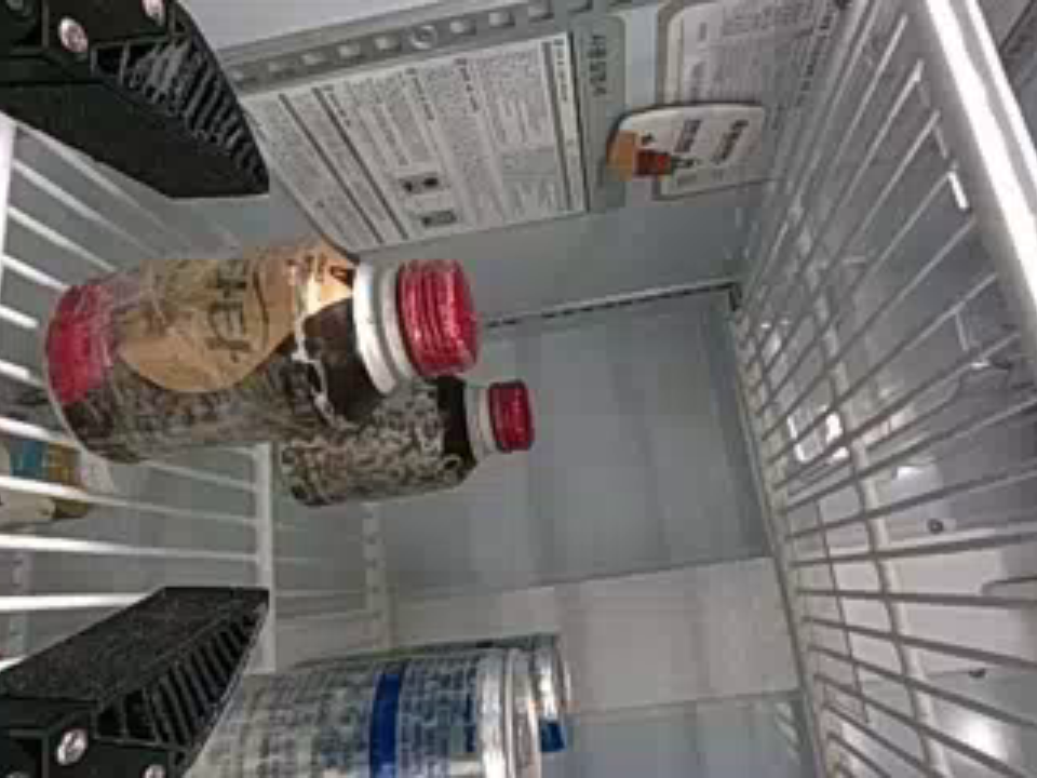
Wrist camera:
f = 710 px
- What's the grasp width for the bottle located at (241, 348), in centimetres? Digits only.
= 5.6
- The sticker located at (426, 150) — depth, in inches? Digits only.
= 12.6
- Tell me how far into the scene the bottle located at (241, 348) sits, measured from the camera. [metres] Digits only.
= 0.205
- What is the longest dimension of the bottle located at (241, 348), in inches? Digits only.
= 5.0
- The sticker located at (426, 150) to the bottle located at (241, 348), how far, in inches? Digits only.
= 6.1
